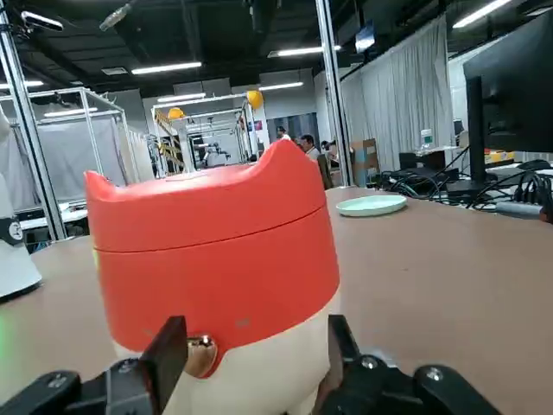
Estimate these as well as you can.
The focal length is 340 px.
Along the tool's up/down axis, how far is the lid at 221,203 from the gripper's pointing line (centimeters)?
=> up 5.5
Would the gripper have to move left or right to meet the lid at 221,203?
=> left
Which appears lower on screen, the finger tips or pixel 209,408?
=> pixel 209,408
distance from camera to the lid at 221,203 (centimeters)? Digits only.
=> 17.6
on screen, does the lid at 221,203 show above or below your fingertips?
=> above
